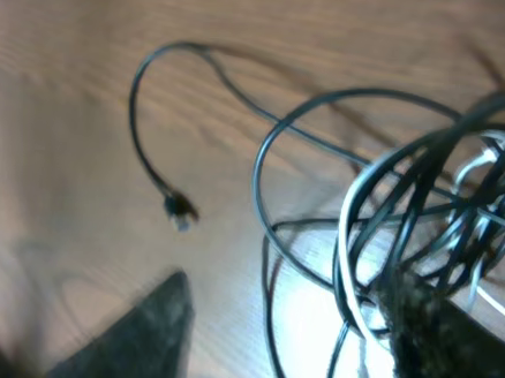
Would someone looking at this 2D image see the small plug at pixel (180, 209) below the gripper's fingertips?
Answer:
no
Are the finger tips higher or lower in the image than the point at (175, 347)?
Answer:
higher
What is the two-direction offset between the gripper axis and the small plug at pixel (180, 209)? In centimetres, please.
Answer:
left by 8.9 and down by 9.8
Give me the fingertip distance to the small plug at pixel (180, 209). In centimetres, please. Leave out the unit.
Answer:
25.1
